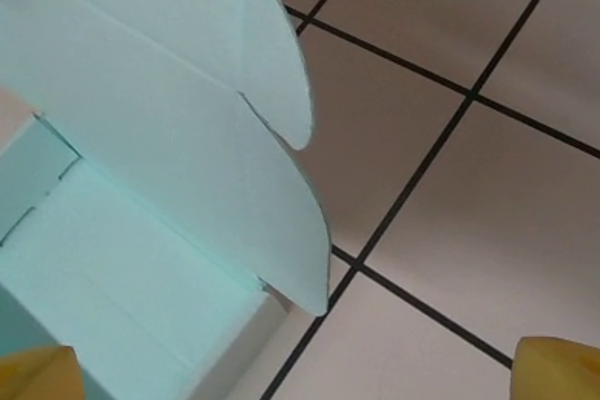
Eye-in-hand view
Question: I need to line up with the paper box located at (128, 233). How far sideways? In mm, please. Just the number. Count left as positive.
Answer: +79

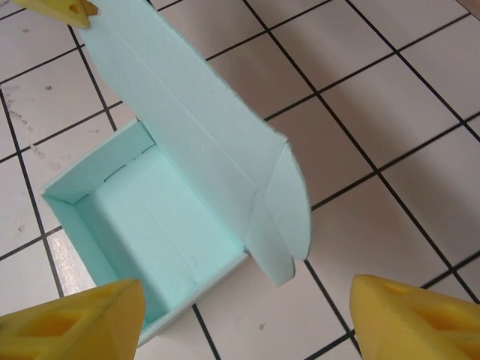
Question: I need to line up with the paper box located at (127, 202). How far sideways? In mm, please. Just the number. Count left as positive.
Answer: +109

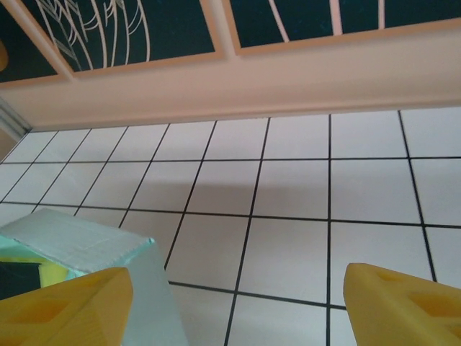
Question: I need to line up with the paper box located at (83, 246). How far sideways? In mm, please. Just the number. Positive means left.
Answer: +90

